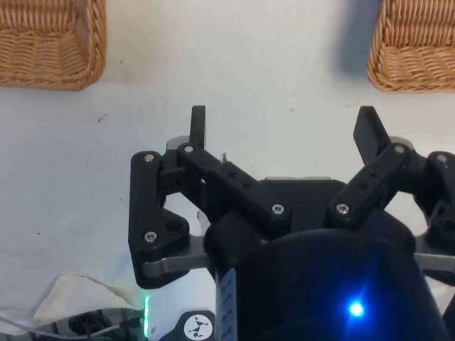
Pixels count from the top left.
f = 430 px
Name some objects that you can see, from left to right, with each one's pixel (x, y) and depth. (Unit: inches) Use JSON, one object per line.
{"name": "brown wicker basket", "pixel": [46, 44], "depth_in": 17.0}
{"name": "white cloth", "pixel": [70, 295], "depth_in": 26.9}
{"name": "brown wicker basket", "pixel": [412, 50], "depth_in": 18.4}

